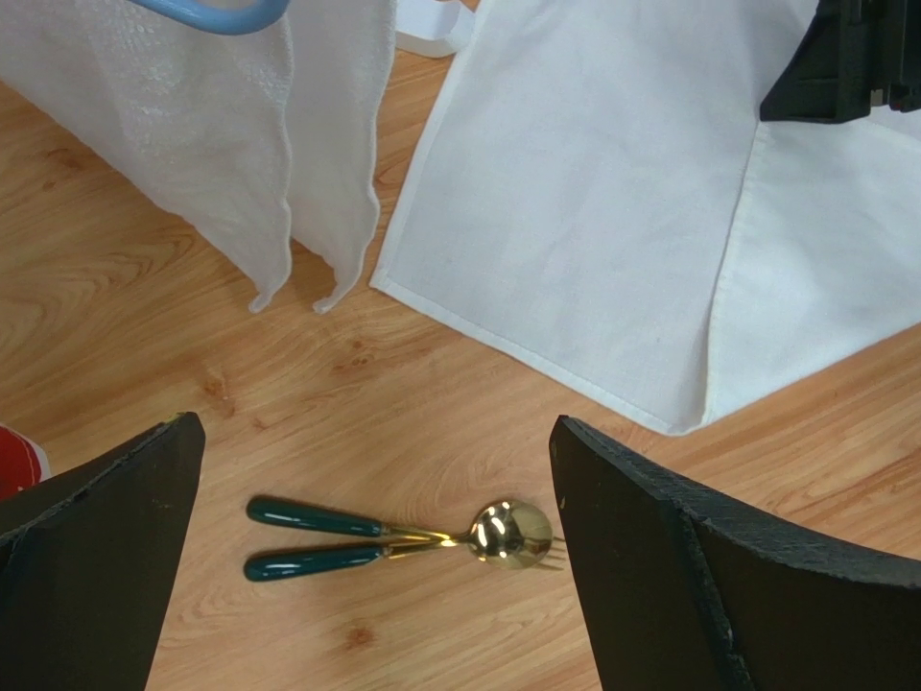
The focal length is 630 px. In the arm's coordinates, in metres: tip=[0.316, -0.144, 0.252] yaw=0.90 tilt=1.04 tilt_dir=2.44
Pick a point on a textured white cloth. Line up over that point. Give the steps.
Textured white cloth: at (679, 248)
Spot straight below the gripper: (358, 444)
Error right in the picture: about 0.214 m
Error up in the picture: about 0.131 m
Picture right, in the arm's axes = (cos(yaw), sin(yaw)) = (cos(0.90), sin(0.90)) = (0.622, 0.783)
Picture up, in the arm's axes = (-sin(yaw), cos(yaw)) = (-0.783, 0.622)
Move = error right * picture right + error up * picture up = 0.214 * (0.622, 0.783) + 0.131 * (-0.783, 0.622) = (0.031, 0.249) m
Target = tip + move = (0.316, -0.144) + (0.031, 0.249) = (0.347, 0.105) m
Distance to move = sqrt(0.031^2 + 0.249^2) = 0.251 m
Lined up before moving (within 0.02 m)? 0.251 >= 0.02, so no
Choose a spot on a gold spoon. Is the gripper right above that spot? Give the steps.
Gold spoon: at (508, 538)
Spot straight below the gripper: (358, 444)
Error right in the picture: about 0.092 m
Error up in the picture: about -0.057 m
Picture right, in the arm's axes = (cos(yaw), sin(yaw)) = (cos(0.90), sin(0.90)) = (0.622, 0.783)
Picture up, in the arm's axes = (-sin(yaw), cos(yaw)) = (-0.783, 0.622)
Move = error right * picture right + error up * picture up = 0.092 * (0.622, 0.783) + (-0.057) * (-0.783, 0.622) = (0.102, 0.037) m
Target = tip + move = (0.316, -0.144) + (0.102, 0.037) = (0.418, -0.107) m
Distance to move = sqrt(0.102^2 + 0.037^2) = 0.109 m
Lined up (within 0.02 m)? 0.109 >= 0.02, so no
